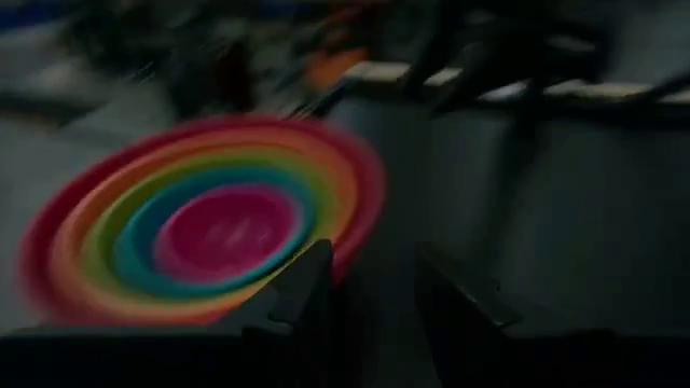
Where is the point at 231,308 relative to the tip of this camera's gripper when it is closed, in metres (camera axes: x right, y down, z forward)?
(-0.080, 0.048, 0.100)

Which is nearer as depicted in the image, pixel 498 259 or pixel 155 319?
pixel 155 319

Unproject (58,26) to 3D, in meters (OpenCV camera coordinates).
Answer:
(-2.652, -1.575, 3.170)

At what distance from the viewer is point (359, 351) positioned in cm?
26.6

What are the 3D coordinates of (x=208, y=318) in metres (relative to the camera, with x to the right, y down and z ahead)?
(-0.081, 0.070, 0.202)

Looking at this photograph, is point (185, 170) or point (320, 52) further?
point (320, 52)

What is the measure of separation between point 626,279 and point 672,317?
0.040 metres

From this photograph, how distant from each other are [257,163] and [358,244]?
16.9 cm

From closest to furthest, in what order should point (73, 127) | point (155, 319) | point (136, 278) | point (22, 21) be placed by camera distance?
point (155, 319), point (136, 278), point (73, 127), point (22, 21)

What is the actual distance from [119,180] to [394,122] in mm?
412

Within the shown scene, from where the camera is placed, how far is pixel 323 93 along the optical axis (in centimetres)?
70.3

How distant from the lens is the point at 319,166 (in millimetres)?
330

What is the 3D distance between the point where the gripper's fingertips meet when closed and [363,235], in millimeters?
132

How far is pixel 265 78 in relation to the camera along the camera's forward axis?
114.01 inches

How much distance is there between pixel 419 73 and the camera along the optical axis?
289 mm

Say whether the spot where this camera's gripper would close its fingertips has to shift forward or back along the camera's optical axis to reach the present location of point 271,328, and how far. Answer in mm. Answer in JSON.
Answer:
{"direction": "back", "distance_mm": 53}

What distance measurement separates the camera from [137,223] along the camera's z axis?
29.7cm

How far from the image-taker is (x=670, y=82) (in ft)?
1.738

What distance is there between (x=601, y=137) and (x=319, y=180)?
0.450 metres

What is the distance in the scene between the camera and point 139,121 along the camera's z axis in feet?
8.422

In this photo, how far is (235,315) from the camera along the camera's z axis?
0.206 feet

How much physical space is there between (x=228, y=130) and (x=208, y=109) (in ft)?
7.537

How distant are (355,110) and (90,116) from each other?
9.584 feet

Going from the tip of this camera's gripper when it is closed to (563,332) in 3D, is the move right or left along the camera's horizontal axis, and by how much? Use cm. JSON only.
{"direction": "right", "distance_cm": 2.5}

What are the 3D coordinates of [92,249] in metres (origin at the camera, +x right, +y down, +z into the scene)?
(-0.189, 0.038, 0.256)

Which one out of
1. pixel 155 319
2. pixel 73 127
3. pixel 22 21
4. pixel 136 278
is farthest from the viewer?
pixel 22 21

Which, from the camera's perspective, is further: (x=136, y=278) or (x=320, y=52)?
(x=320, y=52)
